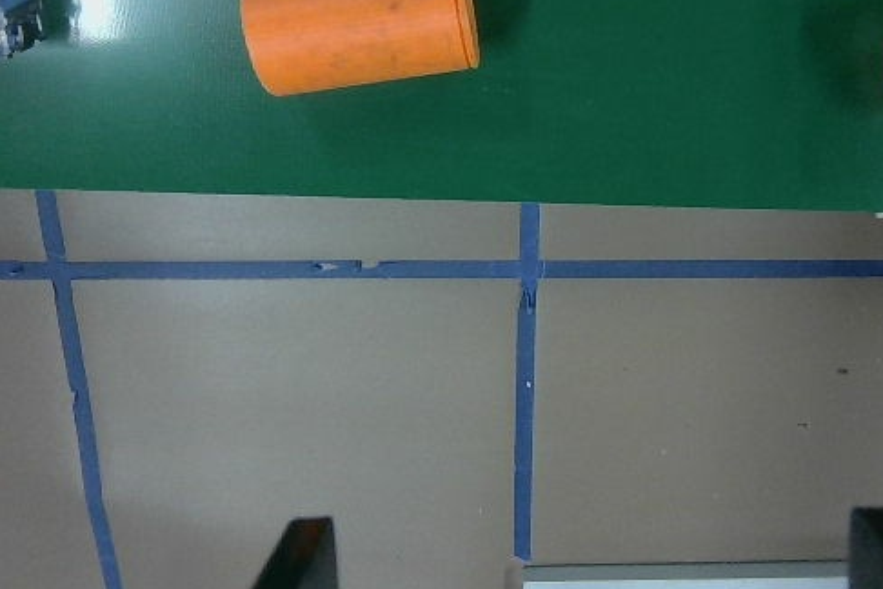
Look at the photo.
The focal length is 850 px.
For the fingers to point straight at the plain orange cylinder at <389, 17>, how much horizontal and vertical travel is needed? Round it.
Left 2 inches and up 5 inches.
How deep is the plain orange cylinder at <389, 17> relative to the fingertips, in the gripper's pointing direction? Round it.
6 inches.
